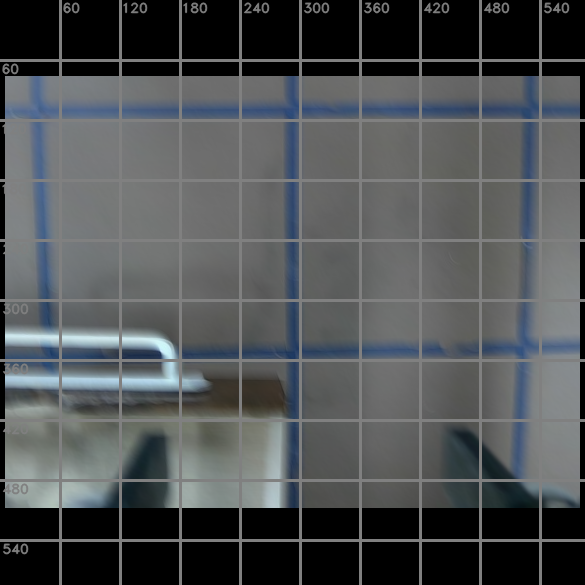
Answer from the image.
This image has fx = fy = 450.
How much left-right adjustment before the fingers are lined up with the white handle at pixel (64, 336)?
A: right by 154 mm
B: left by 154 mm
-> B
